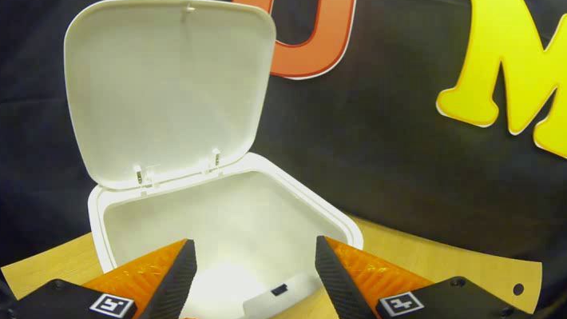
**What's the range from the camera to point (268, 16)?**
roughly 21.4 cm

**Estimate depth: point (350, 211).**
roughly 58.9 cm

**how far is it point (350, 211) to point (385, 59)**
roughly 39.1 cm

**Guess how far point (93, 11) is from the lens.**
roughly 11.3 cm

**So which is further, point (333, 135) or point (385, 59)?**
point (333, 135)

